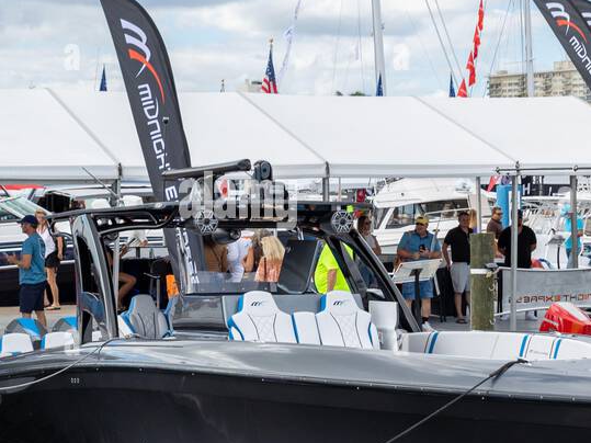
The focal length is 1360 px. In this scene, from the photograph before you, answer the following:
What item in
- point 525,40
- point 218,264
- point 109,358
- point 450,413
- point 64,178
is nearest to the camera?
point 450,413

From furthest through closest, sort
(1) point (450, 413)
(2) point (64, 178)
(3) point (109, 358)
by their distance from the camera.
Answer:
(2) point (64, 178)
(3) point (109, 358)
(1) point (450, 413)

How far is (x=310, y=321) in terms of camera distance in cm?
860

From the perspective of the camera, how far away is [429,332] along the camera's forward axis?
8992 millimetres

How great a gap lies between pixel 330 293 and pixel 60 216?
2194 mm

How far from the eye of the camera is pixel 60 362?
878 centimetres

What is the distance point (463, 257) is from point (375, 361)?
10753 millimetres

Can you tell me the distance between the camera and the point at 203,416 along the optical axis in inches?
305

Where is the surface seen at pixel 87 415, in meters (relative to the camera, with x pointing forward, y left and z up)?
(8.67, 1.34, -1.25)

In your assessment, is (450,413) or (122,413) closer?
(450,413)

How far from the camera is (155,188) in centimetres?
1365

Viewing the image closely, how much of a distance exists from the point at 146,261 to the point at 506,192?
2202cm

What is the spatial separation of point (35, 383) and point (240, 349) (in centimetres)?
205

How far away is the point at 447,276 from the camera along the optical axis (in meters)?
17.4

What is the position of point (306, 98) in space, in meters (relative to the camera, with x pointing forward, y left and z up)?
(16.81, -0.13, 1.52)

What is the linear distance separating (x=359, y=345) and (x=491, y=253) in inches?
237

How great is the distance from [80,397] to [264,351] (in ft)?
5.53

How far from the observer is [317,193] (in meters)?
22.1

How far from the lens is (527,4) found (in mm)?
31610

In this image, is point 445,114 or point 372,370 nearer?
point 372,370

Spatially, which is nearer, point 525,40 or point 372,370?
point 372,370

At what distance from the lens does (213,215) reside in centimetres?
892

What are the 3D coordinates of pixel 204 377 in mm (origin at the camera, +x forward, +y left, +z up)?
(7565, 509, -874)
